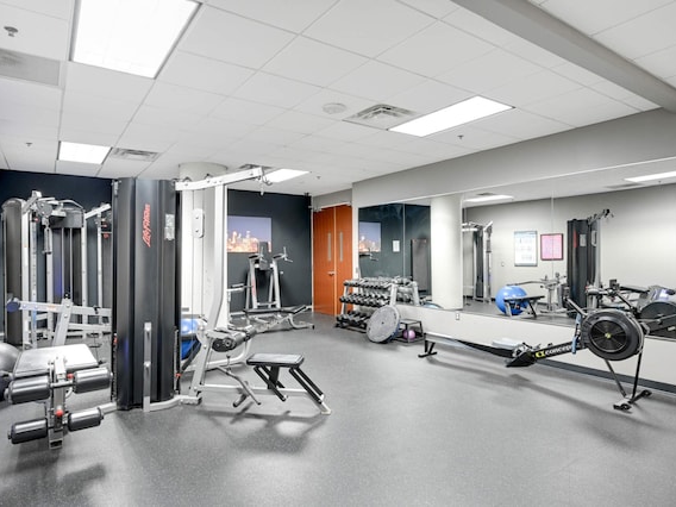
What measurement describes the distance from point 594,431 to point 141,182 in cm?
388

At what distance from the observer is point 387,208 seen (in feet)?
24.0

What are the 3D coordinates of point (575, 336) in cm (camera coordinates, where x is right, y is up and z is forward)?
(201, -70, 368)

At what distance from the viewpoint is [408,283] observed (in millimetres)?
6784

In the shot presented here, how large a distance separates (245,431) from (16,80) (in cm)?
312

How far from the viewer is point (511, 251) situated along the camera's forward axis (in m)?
5.67

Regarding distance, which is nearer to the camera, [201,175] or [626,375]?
[626,375]

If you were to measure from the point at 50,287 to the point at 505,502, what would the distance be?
5.73 metres

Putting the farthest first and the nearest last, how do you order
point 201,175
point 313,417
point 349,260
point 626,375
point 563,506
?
point 349,260, point 201,175, point 626,375, point 313,417, point 563,506

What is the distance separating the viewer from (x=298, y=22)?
242 cm

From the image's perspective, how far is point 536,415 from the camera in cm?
332

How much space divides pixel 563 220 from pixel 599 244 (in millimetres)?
448

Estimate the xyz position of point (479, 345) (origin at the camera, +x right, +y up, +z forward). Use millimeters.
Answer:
(1455, -955, 4456)

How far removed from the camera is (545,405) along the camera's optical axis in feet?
11.6

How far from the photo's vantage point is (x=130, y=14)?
7.65ft

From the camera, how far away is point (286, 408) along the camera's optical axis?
11.3 feet

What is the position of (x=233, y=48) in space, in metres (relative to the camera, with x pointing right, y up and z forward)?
(-0.67, 1.32, 2.70)

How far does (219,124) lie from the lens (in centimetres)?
429

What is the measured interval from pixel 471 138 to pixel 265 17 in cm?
319

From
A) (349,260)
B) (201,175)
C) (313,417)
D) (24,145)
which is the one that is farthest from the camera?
(349,260)

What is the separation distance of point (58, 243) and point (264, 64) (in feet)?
16.7

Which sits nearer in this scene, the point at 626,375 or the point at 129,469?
the point at 129,469

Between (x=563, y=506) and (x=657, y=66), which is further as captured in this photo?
(x=657, y=66)
